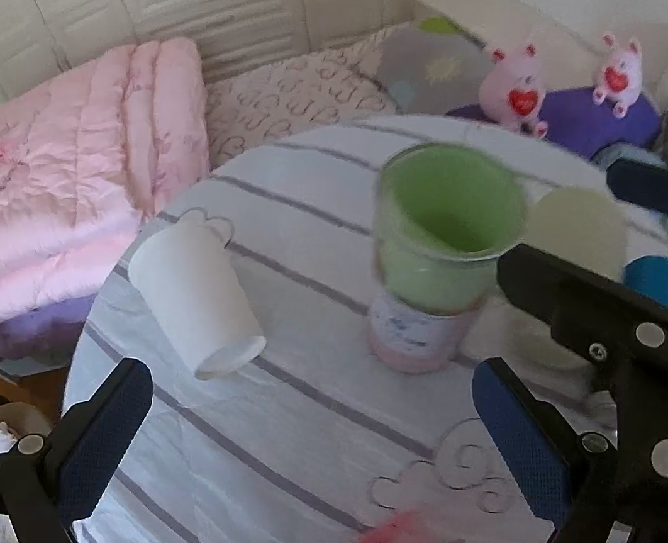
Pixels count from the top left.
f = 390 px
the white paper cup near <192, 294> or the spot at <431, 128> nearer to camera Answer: The white paper cup near <192, 294> is closest.
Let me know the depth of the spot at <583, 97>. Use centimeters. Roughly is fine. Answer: 61 centimeters from the camera.
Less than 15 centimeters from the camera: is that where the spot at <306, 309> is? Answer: No
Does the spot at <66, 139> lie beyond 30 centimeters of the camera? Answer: Yes
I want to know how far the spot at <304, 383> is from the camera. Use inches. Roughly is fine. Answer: 10 inches or so.
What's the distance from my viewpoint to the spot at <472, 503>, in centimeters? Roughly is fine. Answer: Around 19 centimeters.
